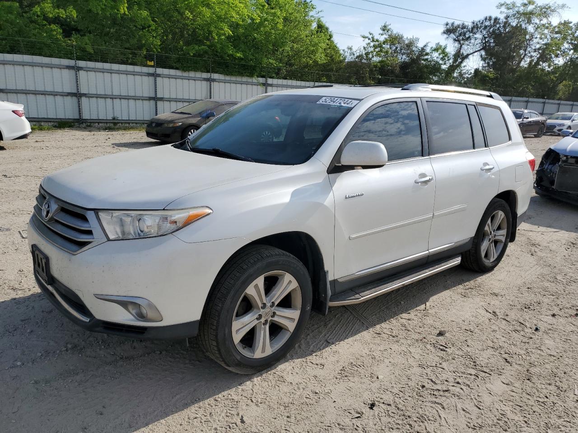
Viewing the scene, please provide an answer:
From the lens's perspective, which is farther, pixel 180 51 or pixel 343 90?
pixel 180 51

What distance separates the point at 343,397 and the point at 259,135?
6.59ft

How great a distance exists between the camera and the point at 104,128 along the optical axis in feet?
59.9

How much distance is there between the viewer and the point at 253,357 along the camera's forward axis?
3.02m

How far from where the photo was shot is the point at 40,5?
22406mm

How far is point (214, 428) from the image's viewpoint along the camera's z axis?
8.50ft

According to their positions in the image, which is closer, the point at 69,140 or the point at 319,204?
the point at 319,204

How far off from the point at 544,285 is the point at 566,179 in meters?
4.16

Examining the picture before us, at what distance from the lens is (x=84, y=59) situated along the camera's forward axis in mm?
19016

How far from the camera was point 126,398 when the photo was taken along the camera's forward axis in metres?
2.79

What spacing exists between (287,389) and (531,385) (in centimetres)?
161

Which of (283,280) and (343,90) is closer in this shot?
(283,280)

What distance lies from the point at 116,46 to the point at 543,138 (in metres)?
22.6

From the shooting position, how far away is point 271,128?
12.3ft

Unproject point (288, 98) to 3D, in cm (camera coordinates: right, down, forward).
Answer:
(0, -102, 407)

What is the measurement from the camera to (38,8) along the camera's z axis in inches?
870

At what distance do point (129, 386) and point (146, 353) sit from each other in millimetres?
369

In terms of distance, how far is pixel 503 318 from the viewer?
159 inches

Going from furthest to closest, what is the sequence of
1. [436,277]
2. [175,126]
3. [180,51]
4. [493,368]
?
1. [180,51]
2. [175,126]
3. [436,277]
4. [493,368]

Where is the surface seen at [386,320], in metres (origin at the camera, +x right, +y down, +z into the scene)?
(0.81, 0.87, 3.93)

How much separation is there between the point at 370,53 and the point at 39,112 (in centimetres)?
2708

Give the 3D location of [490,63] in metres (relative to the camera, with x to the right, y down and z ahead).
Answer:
(19.15, -14.55, 44.97)

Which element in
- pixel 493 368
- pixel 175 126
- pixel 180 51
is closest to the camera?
pixel 493 368
